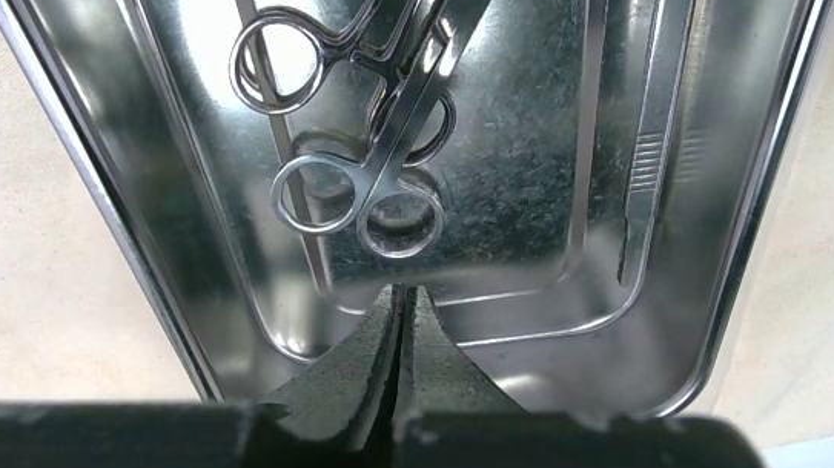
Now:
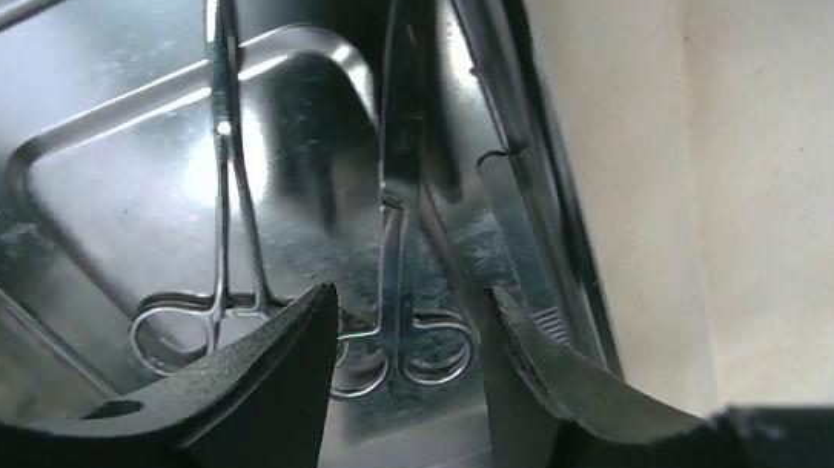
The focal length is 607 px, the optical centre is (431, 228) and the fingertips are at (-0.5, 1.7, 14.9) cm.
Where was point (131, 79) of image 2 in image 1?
out of view
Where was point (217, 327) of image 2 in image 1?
[328, 66]
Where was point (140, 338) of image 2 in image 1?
[243, 51]
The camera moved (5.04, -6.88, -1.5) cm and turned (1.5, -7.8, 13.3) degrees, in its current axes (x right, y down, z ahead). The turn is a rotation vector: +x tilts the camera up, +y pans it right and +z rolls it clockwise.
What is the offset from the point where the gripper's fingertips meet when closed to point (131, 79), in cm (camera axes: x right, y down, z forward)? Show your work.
Same point in image 1: out of view, so can't triangulate
Estimated depth ≈ 13.6 cm
Right of the camera = (x - centre x) × depth / focal length = (131 - 431) × 13.6 / 607 = -6.7 cm
Down from the camera = (y - centre y) × depth / focal length = (79 - 228) × 13.6 / 607 = -3.3 cm
From the fingertips = (right, down, depth) - fingertips = (-6.7, -3.3, 13.6) - (-0.5, 1.7, 14.9) = (-6.2, -5.0, -1.3) cm
Between the fingers? no
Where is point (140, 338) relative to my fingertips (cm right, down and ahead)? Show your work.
Same point in image 1: (243, 51)
Lens distortion: small
With the camera's turn undone = (243, 51) rotated by (-1.5, 7.8, -13.3) degrees = (299, 110)
Disparity in y = 110 - 338 = -228 px
Pixels from centre = 110 - 228 = -118 px
Depth = (focal length × move down - pixels from centre × move ahead) / disparity = (607 × (-6.88) - (-118) × (-1.5)) / (-228) = (-4176.16 - 177) / (-228) = -4353.16 / (-228) = 19.1 cm
Right of the camera = (x - centre x) × depth / focal length = (140 - 431) × 19.1 / 607 = -9.2 cm
Down from the camera = (y - centre y) × depth / focal length = (338 - 228) × 19.1 / 607 = 3.5 cm
From the fingertips = (right, down, depth) - fingertips = (-9.2, 3.5, 19.1) - (-0.5, 1.7, 14.9) = (-8.7, 1.8, 4.2) cm
Between the fingers? no
